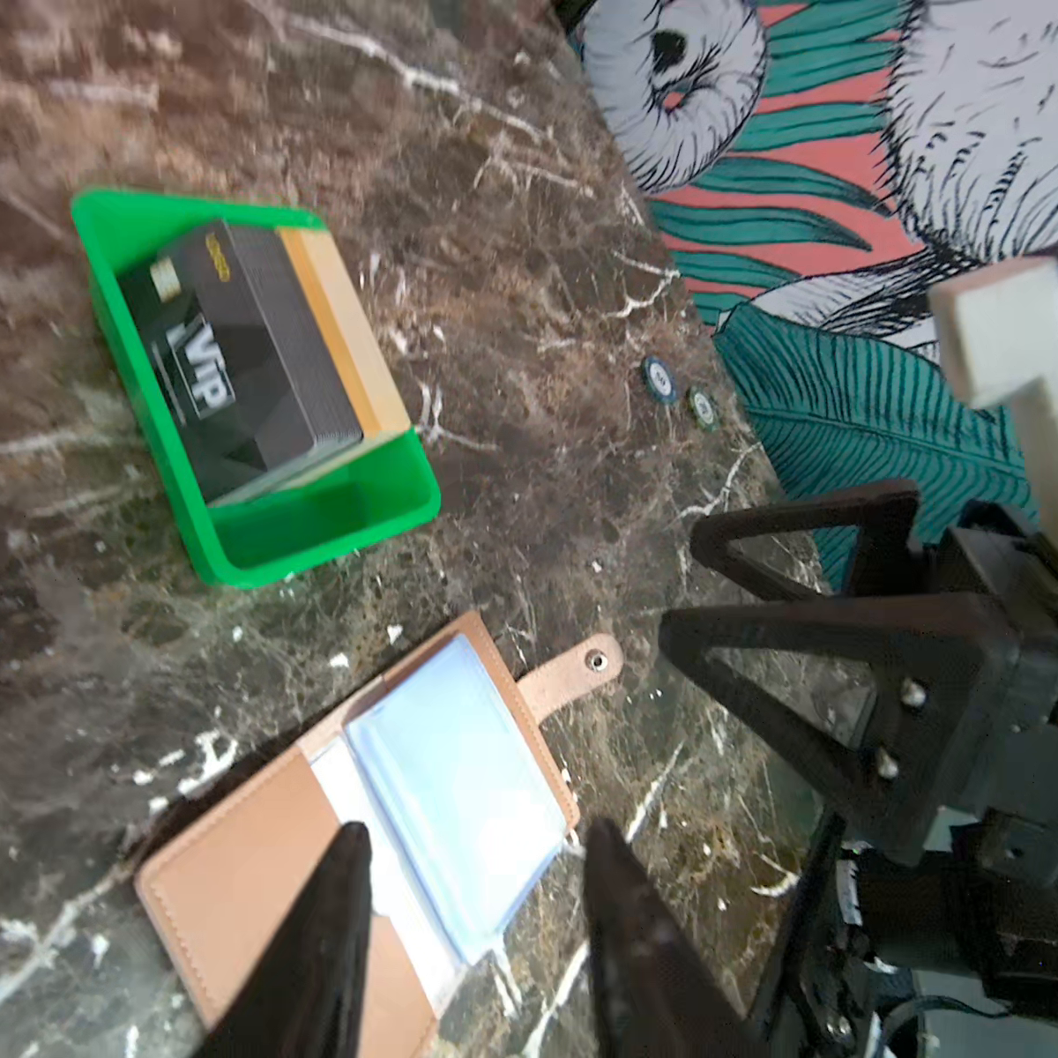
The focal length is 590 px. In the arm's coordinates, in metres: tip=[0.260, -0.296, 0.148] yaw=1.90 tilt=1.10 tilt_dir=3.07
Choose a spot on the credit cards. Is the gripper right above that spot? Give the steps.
Credit cards: at (238, 358)
Going straight down, the gripper lands at: (218, 854)
Error right in the picture: about -0.031 m, after correcting for the viewing angle (in raw pixels, the point is right of the landing spot)
Error up in the picture: about 0.142 m
Picture right, in the arm's axes = (cos(yaw), sin(yaw)) = (cos(1.90), sin(1.90)) = (-0.323, 0.946)
Picture up, in the arm's axes = (-sin(yaw), cos(yaw)) = (-0.946, -0.323)
Move = error right * picture right + error up * picture up = -0.031 * (-0.323, 0.946) + 0.142 * (-0.946, -0.323) = (-0.124, -0.075) m
Goal = tip + move = (0.260, -0.296) + (-0.124, -0.075) = (0.136, -0.371) m
Length of the move = sqrt((-0.124)^2 + (-0.075)^2) = 0.145 m
Lined up (within 0.02 m)? 0.145 >= 0.02, so no
